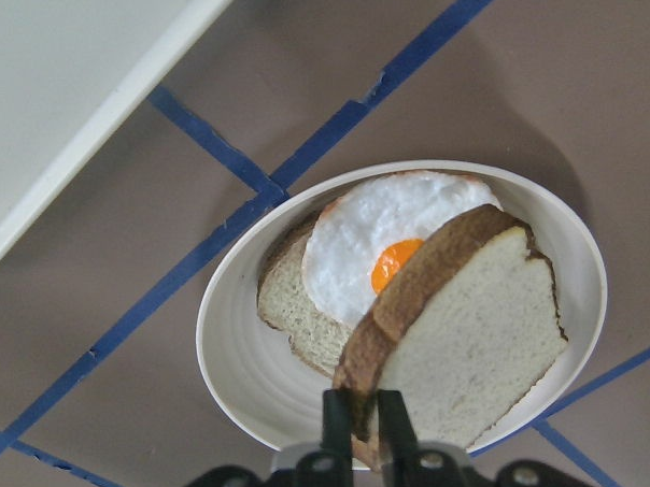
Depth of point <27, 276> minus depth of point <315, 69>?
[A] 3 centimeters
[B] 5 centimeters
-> B
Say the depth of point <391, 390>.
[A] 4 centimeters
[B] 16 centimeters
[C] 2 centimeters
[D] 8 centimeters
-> B
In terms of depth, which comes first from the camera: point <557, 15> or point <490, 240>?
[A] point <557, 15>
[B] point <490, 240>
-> B
